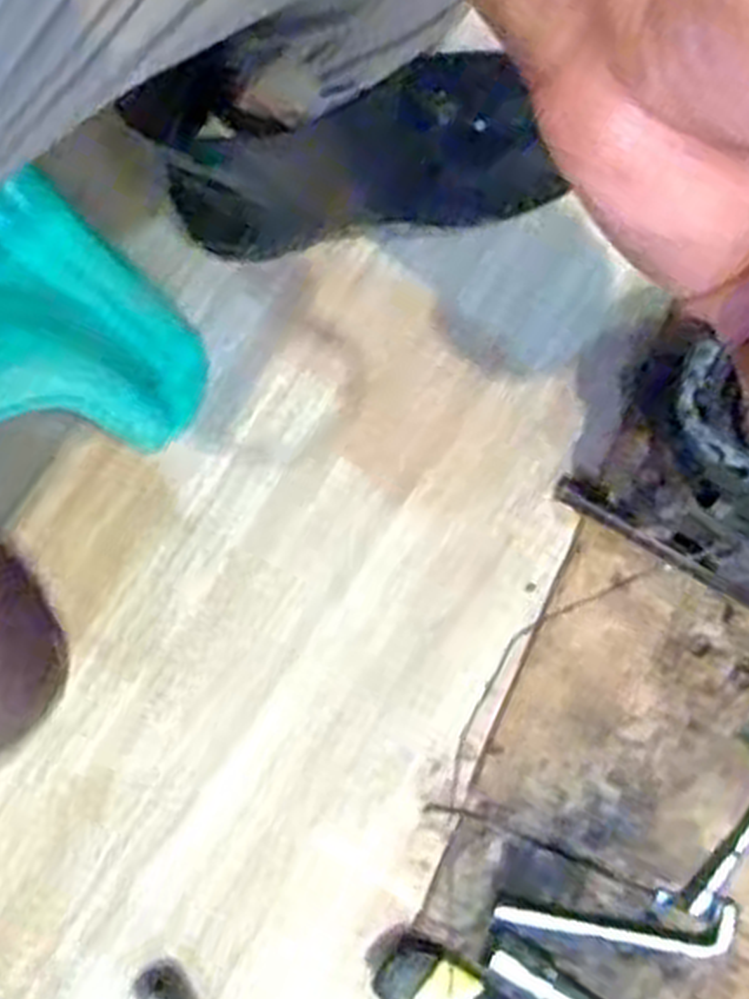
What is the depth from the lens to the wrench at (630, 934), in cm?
60.1
